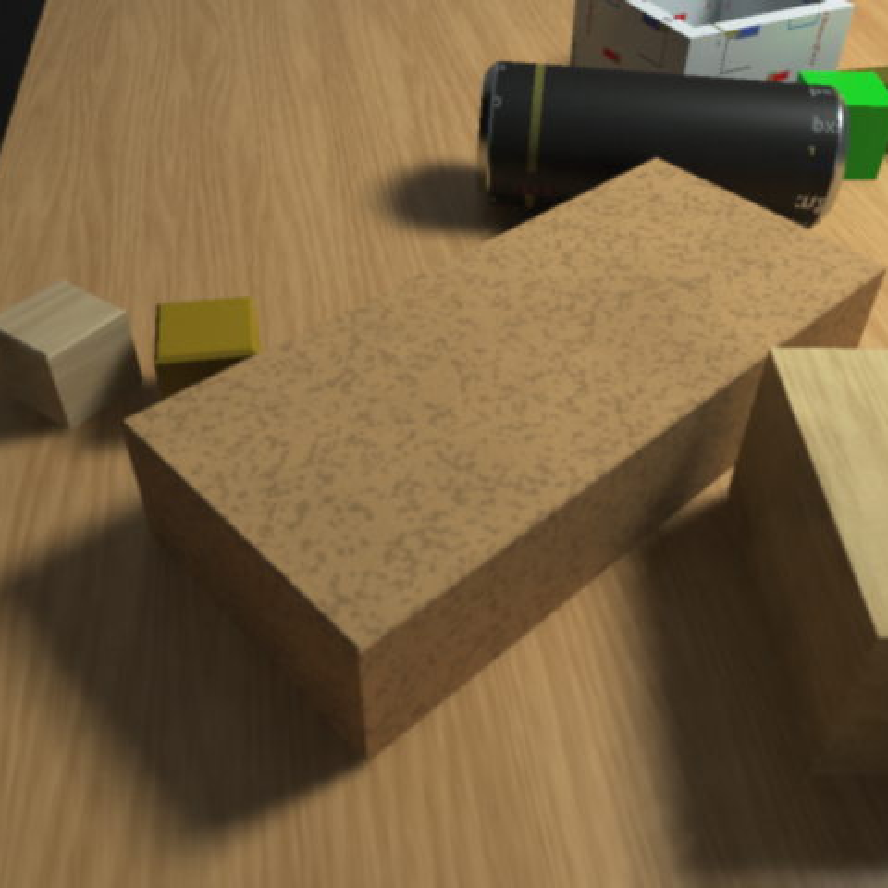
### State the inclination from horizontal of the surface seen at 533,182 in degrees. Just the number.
78

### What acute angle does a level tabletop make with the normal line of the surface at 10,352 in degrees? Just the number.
0

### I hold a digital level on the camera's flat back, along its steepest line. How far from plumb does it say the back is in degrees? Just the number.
43

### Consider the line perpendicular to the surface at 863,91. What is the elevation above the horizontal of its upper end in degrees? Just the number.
90

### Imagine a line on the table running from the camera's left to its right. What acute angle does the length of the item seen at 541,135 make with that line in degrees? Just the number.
7

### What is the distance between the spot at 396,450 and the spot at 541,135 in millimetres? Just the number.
175

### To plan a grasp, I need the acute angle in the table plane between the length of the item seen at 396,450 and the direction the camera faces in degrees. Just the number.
47

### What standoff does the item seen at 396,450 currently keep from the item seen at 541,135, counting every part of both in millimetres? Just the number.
14

